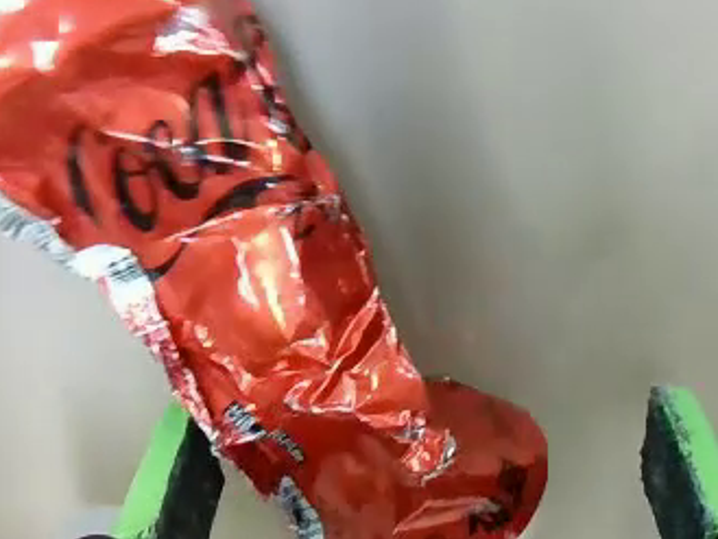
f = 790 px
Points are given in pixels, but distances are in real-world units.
Give an estimate of the distance between the spot at (x=404, y=79) and the spot at (x=304, y=472). Answer: About 79mm.
Of the spot at (x=585, y=348) and the spot at (x=387, y=502), which has the smaller depth? Answer: The spot at (x=387, y=502) is closest.
Along the viewing direction, how far away is the spot at (x=247, y=286)? Answer: Estimated at 114mm.
How far back from the lens is the spot at (x=404, y=79)? Answer: I'd estimate 155mm.
distance from camera to the spot at (x=326, y=474)? Answer: 121mm or so.
Depth of the spot at (x=304, y=472) from the viewer? Answer: About 122mm.
